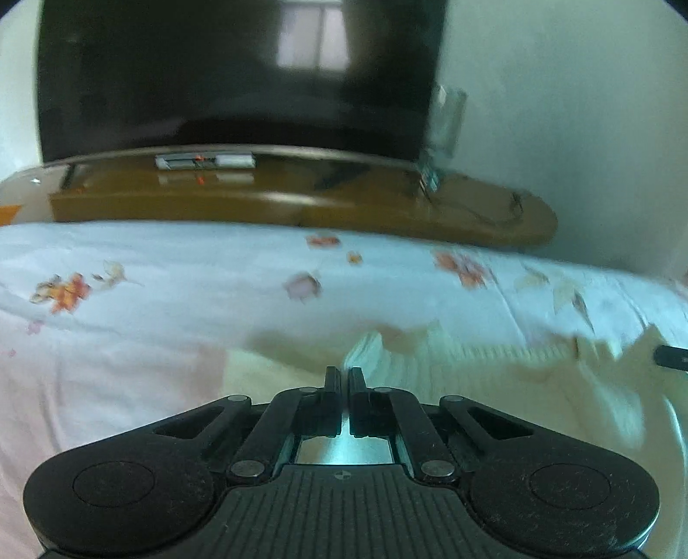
Which is nearer to us in this shot, the garment located at (495, 362) or the television located at (235, 76)? Reply in plain English. Answer: Looks like the garment.
Along the viewing direction, how far away is point (275, 304)? Reply in plain English. Answer: 24.8 cm or so.
Could you tell me how far apart point (112, 277) and the garment located at (495, 362) really are? Reply in plain English. Answer: They're about 33.2 cm apart.
What's the range from the camera to point (154, 111)? Reply in plain English. Answer: 64.3 cm.
Of point (112, 277) and point (607, 213), is the latter farther from the camera? True or false? Answer: True
